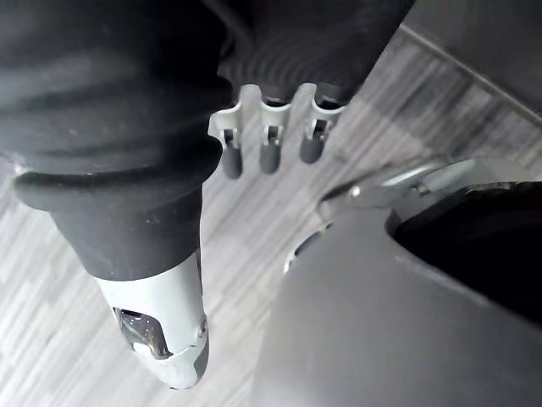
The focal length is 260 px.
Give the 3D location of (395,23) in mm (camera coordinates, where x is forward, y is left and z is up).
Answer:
(64, -34, 49)

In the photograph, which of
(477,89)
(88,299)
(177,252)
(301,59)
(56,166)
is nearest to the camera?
(56,166)

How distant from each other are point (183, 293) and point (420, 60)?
66.4 cm

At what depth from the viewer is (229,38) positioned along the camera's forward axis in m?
0.056

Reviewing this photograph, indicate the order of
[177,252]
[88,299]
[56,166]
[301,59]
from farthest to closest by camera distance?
[88,299] > [177,252] > [301,59] > [56,166]

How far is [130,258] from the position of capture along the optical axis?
0.246 ft

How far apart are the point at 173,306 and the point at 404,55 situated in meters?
0.666

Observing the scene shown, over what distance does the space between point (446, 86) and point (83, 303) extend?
104.8 centimetres

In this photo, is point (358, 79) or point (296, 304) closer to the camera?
point (358, 79)

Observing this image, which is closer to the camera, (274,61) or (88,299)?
(274,61)

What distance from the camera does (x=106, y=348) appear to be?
691 mm

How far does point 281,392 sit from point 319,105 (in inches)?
5.73

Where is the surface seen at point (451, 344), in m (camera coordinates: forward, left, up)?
(0.098, -0.074, -0.051)

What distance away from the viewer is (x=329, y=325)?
0.104m

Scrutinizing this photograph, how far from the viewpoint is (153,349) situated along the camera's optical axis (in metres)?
0.155

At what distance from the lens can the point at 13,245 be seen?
0.761m

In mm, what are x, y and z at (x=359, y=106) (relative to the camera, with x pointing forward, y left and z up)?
(563, -216, 243)

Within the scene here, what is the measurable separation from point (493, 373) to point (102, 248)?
0.133m

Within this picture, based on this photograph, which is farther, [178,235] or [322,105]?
[322,105]

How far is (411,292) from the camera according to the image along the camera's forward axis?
12.8cm

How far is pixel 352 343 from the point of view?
0.298 ft

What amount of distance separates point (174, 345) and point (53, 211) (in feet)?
0.437

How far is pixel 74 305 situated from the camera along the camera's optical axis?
2.332 ft
